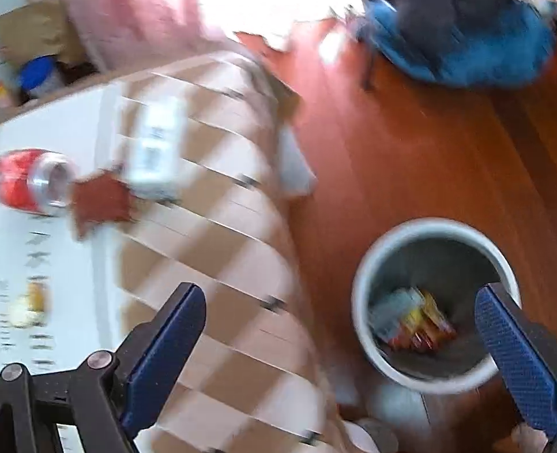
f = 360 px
I want to know how far the crumpled brown wrapper @ (x=101, y=201) is from the camera. [cm] A rough figure will do. -> 33
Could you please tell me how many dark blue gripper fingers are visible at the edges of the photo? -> There are two dark blue gripper fingers visible.
Estimate how far the white round bin @ (x=437, y=304) lies from the wooden floor @ (x=538, y=163) in the physical scene. [cm] A rough figure will do. -> 57
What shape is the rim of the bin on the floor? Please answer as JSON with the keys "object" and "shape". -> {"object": "bin rim", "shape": "round"}
Where along the depth axis is the white round bin @ (x=437, y=304), counting from the camera? [cm] A rough figure will do. -> 65
What distance is the brown-and-cream checked cloth @ (x=221, y=256) from the camera at? [cm] A rough figure will do. -> 32
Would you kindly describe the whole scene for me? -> The view looks down on a table covered with a checked brown-and-cream cloth, with a red can, a pale box, a brown wrapper and a small yellowish scrap on it. To the right, a pale bin with some colourful rubbish inside stands on a reddish-brown floor, and something blue can be seen near the top. Parts of a gripper show along the bottom of the photo.
